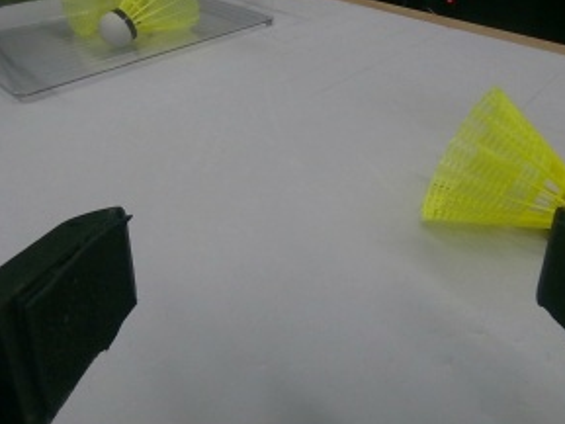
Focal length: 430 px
the box at [34, 69] depth (from camera): 31.2 centimetres
pixel [302, 20] depth (from camera): 43.5 centimetres
pixel [176, 270] depth (from camera): 17.7 centimetres
pixel [180, 305] depth (from camera): 16.3 centimetres
pixel [100, 391] depth (from camera): 13.8 centimetres
pixel [139, 206] depth (from camera): 20.9 centimetres
